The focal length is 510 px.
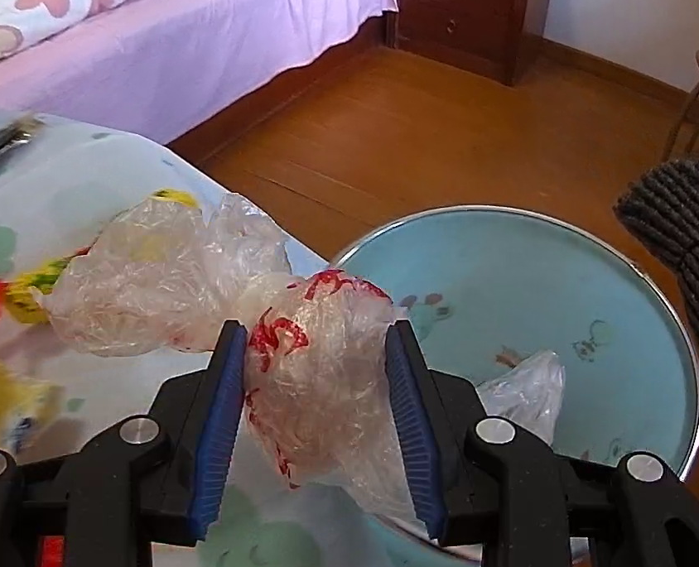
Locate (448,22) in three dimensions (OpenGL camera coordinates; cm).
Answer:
(37.8, 94.0, -167.4)

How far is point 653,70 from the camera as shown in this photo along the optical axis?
1704 millimetres

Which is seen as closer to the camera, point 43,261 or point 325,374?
point 325,374

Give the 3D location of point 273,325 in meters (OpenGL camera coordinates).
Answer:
(-0.018, -0.010, -0.119)

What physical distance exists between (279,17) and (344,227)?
2.060ft

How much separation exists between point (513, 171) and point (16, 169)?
4.254 ft

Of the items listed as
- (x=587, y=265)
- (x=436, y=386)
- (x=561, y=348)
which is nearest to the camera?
(x=436, y=386)

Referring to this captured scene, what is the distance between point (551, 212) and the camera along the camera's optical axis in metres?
1.26

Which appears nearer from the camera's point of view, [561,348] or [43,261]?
[43,261]

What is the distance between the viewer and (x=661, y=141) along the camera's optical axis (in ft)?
5.03

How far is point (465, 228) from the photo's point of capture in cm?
32.2

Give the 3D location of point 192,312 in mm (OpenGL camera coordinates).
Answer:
(-39, -8, -123)

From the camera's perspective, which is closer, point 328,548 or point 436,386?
point 436,386

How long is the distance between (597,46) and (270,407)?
7.181 ft

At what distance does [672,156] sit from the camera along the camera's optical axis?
146.3 centimetres

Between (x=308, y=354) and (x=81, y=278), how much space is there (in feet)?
0.22

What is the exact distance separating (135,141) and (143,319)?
0.25m

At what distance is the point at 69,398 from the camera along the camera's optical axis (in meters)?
0.20

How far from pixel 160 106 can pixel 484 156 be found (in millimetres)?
900

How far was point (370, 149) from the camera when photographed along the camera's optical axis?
140.4 centimetres

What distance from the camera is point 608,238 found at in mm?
1204

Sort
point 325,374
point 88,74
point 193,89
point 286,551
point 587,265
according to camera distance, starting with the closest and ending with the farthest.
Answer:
1. point 325,374
2. point 286,551
3. point 587,265
4. point 88,74
5. point 193,89

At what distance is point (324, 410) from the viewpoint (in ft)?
0.38
